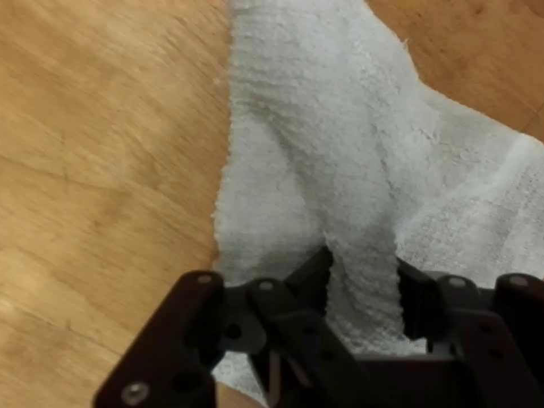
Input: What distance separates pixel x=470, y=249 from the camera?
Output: 17.4 centimeters.
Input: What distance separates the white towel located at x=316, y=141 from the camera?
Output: 15.8 centimeters.
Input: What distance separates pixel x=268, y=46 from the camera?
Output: 16.1 centimeters.
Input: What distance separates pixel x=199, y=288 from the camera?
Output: 11.9 centimeters.
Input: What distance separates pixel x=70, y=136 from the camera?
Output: 17.6 centimeters.
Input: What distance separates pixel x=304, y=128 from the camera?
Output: 15.9 centimeters.
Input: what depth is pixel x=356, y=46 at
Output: 16.3 centimeters.
